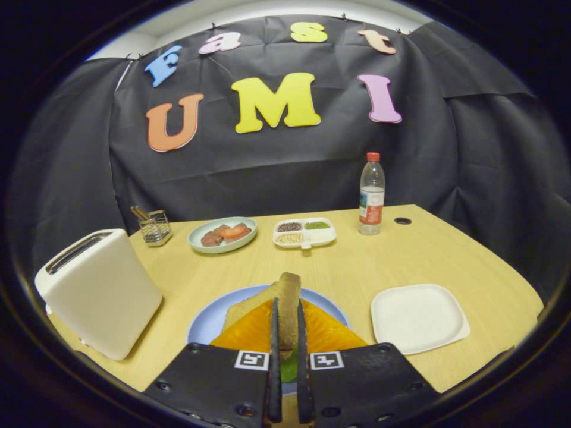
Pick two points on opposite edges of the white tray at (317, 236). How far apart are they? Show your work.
Physical span ≈ 16.3 cm
Edge pixels: (273, 233), (335, 233)
Span in the image = 335 − 273 = 62 px
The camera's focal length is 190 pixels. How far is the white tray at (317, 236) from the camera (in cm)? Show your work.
Distance = focal length × physical span ÷ span in the image = 190 × 16.3 ÷ 62 = 50.0 cm
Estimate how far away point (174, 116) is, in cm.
61.9
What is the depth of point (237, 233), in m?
0.511
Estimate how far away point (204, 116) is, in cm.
64.8
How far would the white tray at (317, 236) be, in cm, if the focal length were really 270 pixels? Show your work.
Distance = focal length × physical span ÷ span in the image = 270 × 16.3 ÷ 62 = 71.0 cm
